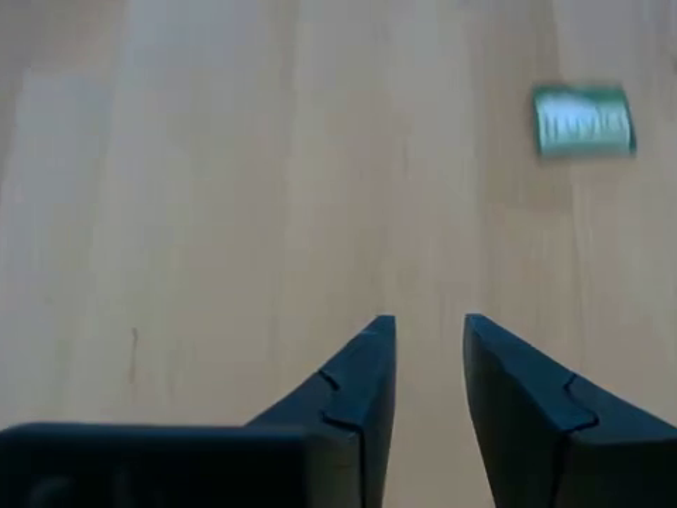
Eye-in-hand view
the point at column 351, row 120 depth (cm) = 23
the point at column 113, row 143 depth (cm) = 23
the point at column 443, row 274 depth (cm) = 21
the point at column 158, row 395 depth (cm) = 20
the point at column 215, row 356 depth (cm) = 21
the point at column 429, row 112 depth (cm) = 23
the point at column 523, row 27 observed depth (cm) = 24
spatial distance the point at column 158, row 395 to the point at column 429, row 112 (cm) = 19
